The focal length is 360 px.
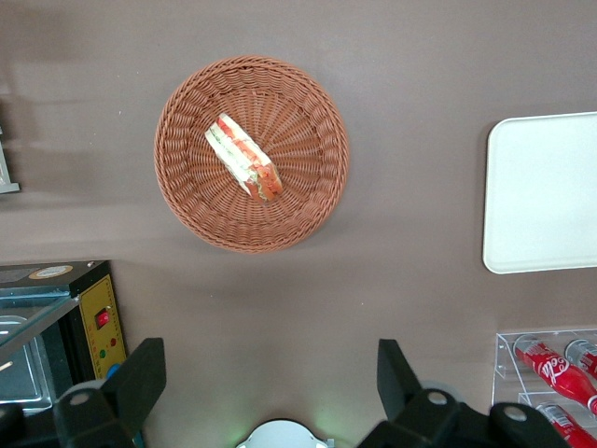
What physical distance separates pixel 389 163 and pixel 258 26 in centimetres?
29.5

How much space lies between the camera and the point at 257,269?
643 mm

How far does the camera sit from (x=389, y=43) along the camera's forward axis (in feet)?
1.82

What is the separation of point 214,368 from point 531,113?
0.71 m

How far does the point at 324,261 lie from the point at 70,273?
0.42 meters

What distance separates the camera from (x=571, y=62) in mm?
561

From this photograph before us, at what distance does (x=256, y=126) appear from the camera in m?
0.57

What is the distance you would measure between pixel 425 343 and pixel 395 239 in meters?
0.21

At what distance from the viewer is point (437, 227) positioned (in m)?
0.62

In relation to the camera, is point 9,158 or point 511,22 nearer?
point 511,22

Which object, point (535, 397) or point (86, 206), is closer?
point (86, 206)

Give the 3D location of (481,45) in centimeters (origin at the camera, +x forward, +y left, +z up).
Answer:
(55.5, -27.9, 28.4)

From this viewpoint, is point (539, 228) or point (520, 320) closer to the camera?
point (539, 228)

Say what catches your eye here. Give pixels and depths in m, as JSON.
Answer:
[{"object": "tray", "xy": [546, 192], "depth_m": 0.608}, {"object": "sandwich", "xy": [245, 157], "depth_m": 0.488}, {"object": "basket", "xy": [187, 192], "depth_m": 0.581}]

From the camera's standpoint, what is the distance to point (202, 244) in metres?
0.63

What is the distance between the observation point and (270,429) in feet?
2.27

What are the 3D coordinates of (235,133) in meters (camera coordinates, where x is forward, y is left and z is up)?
(0.520, 0.094, 0.138)

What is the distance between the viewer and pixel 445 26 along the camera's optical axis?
1.802ft
